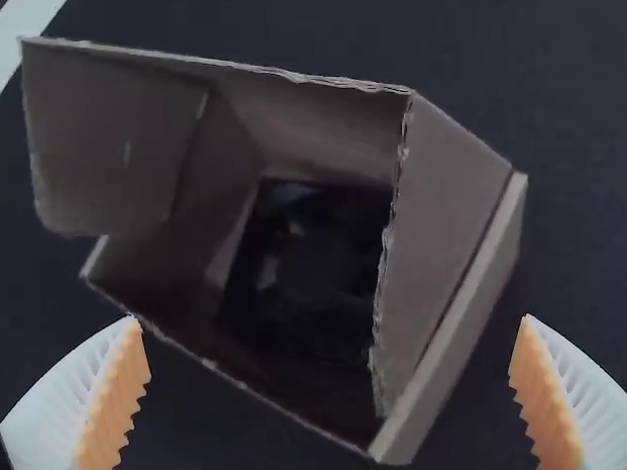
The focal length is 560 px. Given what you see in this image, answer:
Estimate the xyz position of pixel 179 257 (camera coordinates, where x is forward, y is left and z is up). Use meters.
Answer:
(0.314, 0.077, -0.013)

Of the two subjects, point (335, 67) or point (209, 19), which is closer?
point (335, 67)

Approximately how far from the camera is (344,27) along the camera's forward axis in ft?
1.315

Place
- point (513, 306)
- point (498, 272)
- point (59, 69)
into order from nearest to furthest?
point (59, 69) → point (498, 272) → point (513, 306)

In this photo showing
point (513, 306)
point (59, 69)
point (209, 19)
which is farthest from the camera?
point (209, 19)

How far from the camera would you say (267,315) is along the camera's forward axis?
1.018 feet

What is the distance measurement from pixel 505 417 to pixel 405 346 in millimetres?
114

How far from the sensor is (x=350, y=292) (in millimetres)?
288

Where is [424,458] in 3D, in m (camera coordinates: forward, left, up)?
(0.262, -0.057, -0.115)

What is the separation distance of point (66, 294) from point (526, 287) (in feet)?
1.044

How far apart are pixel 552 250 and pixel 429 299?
13.3 centimetres

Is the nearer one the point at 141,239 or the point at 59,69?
the point at 59,69

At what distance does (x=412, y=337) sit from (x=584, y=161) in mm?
188

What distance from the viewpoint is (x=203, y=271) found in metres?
0.339

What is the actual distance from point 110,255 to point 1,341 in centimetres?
21.3

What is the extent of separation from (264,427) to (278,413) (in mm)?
11

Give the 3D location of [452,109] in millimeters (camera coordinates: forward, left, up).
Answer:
(341, -89, 81)

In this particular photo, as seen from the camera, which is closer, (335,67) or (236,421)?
(236,421)

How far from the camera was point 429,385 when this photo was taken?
19.9cm

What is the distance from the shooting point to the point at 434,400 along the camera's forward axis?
0.757 ft

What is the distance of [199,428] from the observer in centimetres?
30.5

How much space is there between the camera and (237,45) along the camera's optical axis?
1.411 feet

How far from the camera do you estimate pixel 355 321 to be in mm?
289
